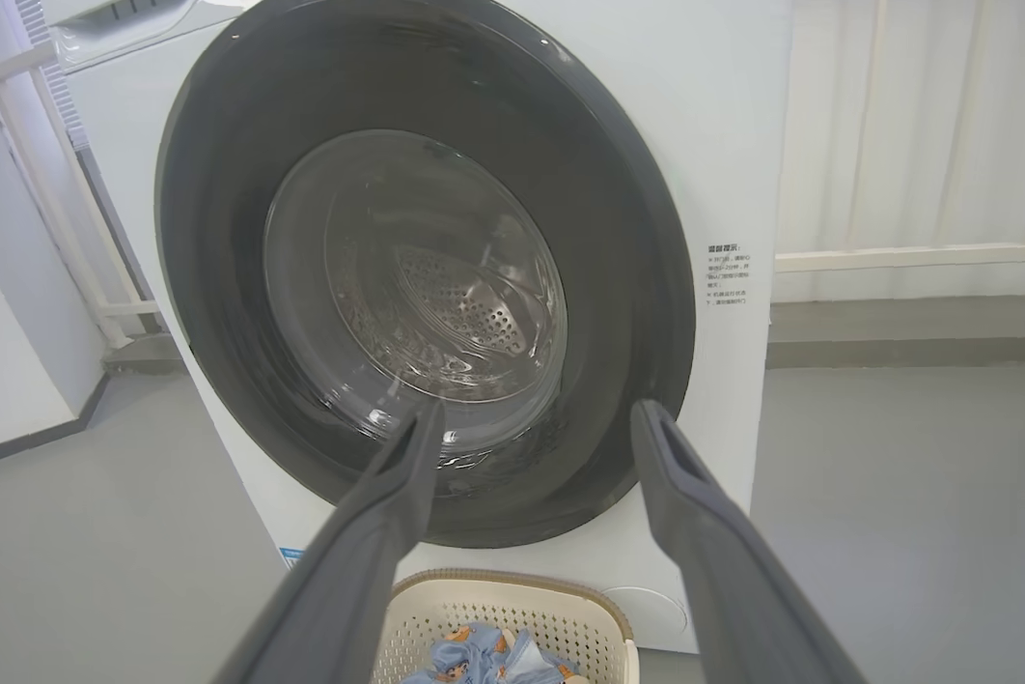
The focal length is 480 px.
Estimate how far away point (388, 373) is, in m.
0.50
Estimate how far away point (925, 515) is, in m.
0.69
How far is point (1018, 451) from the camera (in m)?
0.77
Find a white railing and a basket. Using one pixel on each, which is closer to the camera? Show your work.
White railing: at (27, 64), depth ≈ 115.4 cm
Basket: at (576, 624), depth ≈ 50.7 cm
Compare the depths: 50.7 < 115.4
Closer to the camera: basket
